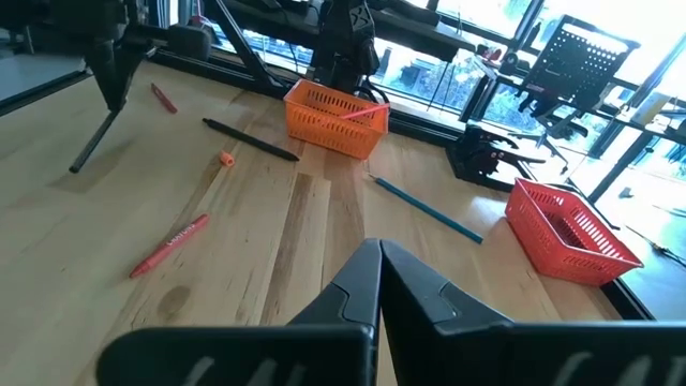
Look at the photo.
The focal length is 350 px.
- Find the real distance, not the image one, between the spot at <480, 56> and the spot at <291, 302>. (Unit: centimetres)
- 255.8 cm
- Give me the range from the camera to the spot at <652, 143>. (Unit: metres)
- 2.712 m
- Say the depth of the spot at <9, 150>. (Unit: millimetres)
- 320 mm
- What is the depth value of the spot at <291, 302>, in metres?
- 0.283 m
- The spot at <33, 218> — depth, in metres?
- 0.272 m
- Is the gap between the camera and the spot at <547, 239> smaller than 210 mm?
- no
